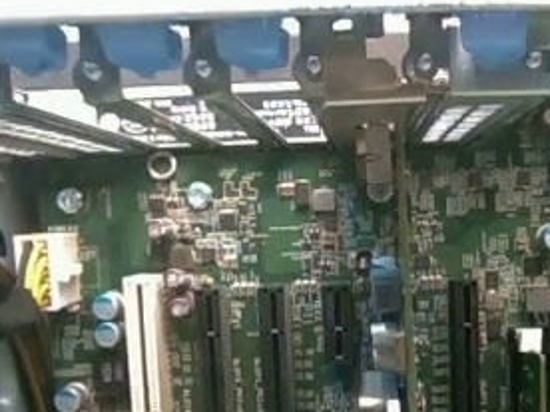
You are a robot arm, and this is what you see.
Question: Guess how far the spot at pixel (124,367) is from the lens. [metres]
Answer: 0.263 m.

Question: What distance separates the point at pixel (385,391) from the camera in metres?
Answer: 0.194 m.

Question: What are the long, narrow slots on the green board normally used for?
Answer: They are used for plugging expansion cards into the computer.

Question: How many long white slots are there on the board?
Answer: Just one.

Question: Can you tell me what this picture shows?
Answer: It shows the inside of a computer case, with a green circuit board, several expansion slots and a row of metal slot covers with blue parts above them.

